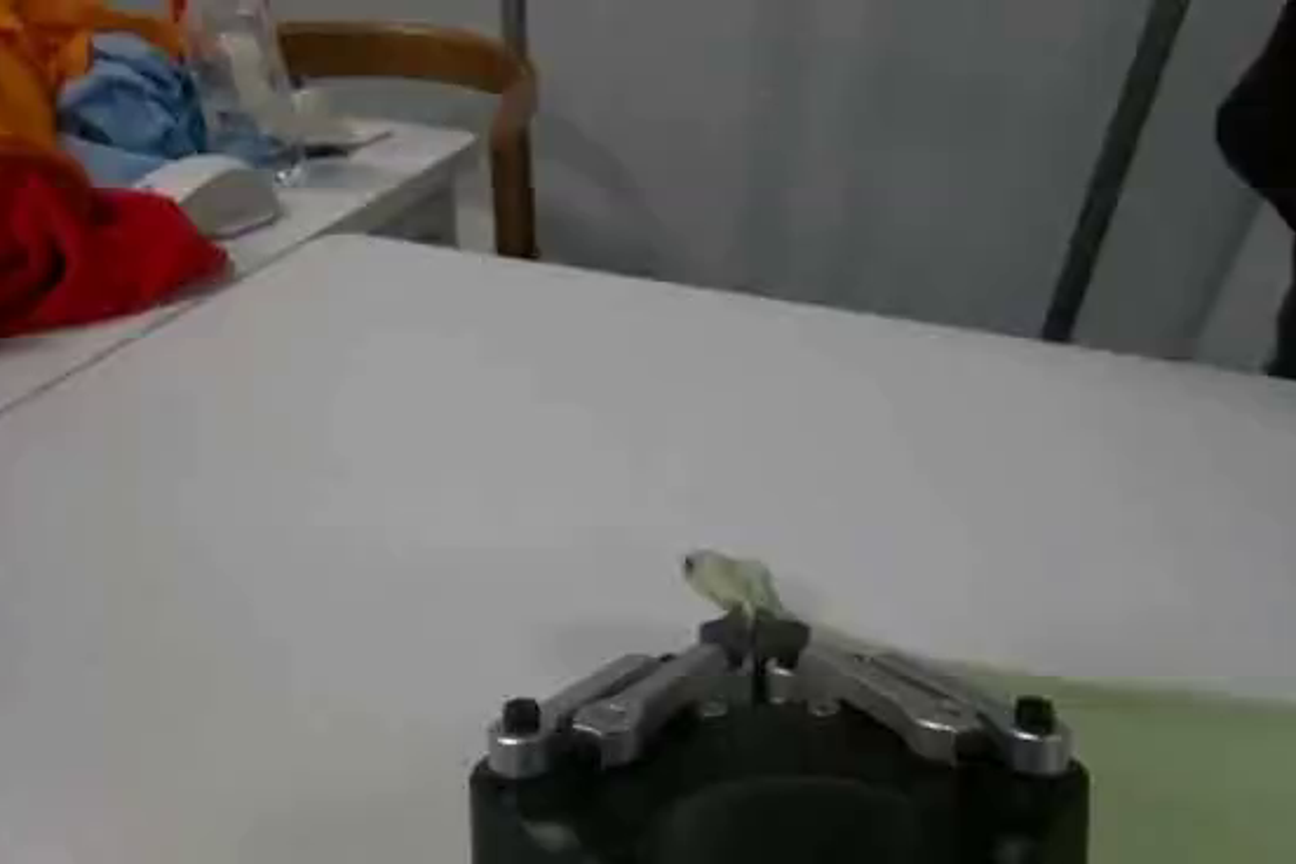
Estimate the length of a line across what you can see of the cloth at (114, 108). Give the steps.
True size ≈ 9.5 cm
Edge pixels: (65, 131), (189, 75)
Size in the image = √((189 - 65)² + (131 - 75)²) = 136 px
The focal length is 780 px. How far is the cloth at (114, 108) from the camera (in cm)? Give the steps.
Distance from the camera = focal length · true size / size in the image = 780 · 9.5 / 136 = 54.5 cm
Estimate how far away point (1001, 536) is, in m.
0.327
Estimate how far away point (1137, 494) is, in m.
0.360
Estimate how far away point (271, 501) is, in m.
0.308
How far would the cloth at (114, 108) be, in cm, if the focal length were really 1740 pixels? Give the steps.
Distance from the camera = focal length · true size / size in the image = 1740 · 9.5 / 136 = 121.5 cm
